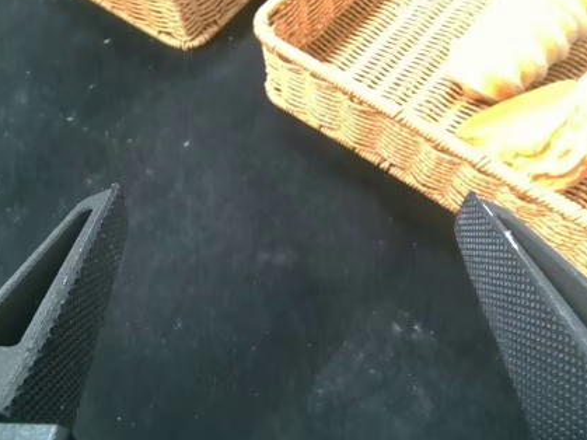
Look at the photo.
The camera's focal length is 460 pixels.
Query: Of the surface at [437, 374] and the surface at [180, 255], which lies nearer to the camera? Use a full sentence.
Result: Depth-wise, of the surface at [437, 374] and the surface at [180, 255], the nearer is the surface at [437, 374].
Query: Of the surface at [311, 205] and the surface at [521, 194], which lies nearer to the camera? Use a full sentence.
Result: Depth-wise, of the surface at [311, 205] and the surface at [521, 194], the nearer is the surface at [521, 194].
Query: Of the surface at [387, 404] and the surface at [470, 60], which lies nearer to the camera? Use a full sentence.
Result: Depth-wise, of the surface at [387, 404] and the surface at [470, 60], the nearer is the surface at [387, 404].
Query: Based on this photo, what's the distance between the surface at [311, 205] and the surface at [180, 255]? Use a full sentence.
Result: Taking depth into account, the surface at [311, 205] and the surface at [180, 255] are 10.2 cm apart.
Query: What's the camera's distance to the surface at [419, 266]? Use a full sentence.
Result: The z-distance from the camera to the surface at [419, 266] is 30.7 cm.
